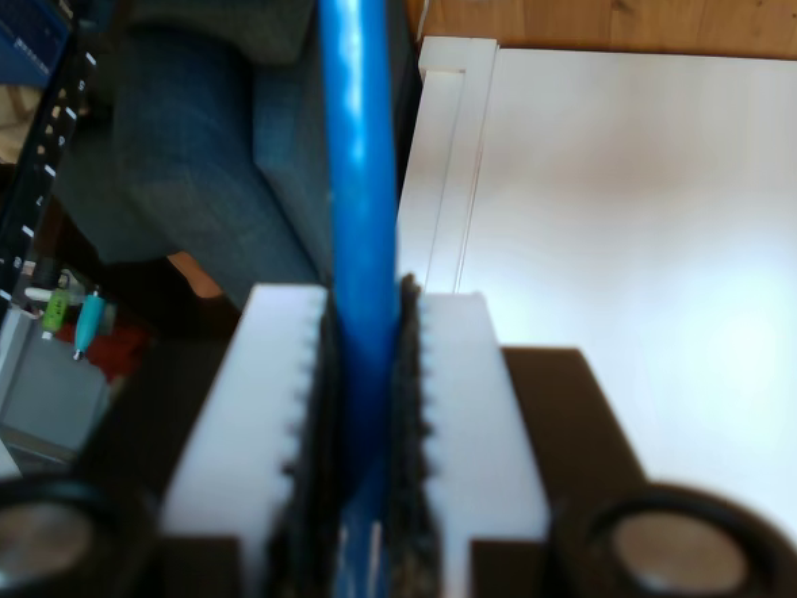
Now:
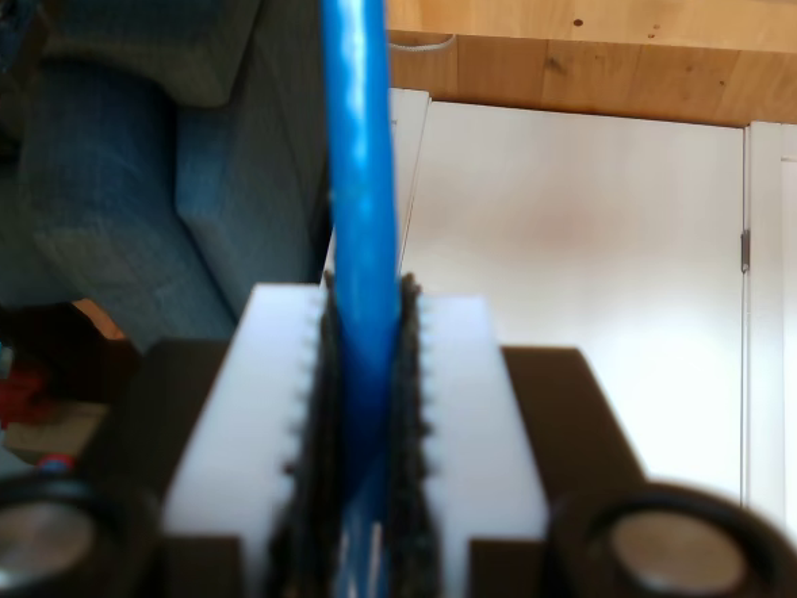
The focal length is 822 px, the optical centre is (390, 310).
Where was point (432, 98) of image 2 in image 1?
[500, 45]
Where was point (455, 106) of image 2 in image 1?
[523, 52]
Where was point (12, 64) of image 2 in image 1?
[107, 28]
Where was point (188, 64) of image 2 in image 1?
[260, 24]
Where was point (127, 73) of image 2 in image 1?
[206, 36]
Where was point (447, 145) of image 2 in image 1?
[515, 92]
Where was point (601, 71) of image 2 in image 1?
[670, 9]
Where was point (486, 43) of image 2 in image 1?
out of view
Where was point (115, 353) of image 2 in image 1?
[207, 308]
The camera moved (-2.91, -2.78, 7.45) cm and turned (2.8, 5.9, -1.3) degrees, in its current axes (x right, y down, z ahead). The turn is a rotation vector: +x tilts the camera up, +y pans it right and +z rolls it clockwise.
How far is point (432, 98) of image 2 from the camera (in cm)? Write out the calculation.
Same point in image 1: (500, 45)
Lens distortion: small
With the camera's turn undone = (500, 45) rotated by (-2.8, -5.9, 1.3) degrees = (419, 92)
Shift in x = 419 − 432 = -13 px
Pixels from centre = 419 − 390 = 29 px
Depth = (focal length × move right − pixels from centre × move ahead) ÷ shift = (822 × (-2.91) − 29 × 7.45) ÷ (-13) = (-2392.02 − 216.05) ÷ (-13) = -2608.07 ÷ (-13) = 200.6 cm
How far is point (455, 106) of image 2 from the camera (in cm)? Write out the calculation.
Same point in image 1: (523, 52)
Lens distortion: small
With the camera's turn undone = (523, 52) rotated by (-2.8, -5.9, 1.3) degrees = (441, 100)
Shift in x = 441 − 455 = -14 px
Pixels from centre = 441 − 390 = 51 px
Depth = (focal length × move right − pixels from centre × move ahead) ÷ shift = (822 × (-2.91) − 51 × 7.45) ÷ (-14) = (-2392.02 − 379.95) ÷ (-14) = -2771.97 ÷ (-14) = 198.0 cm
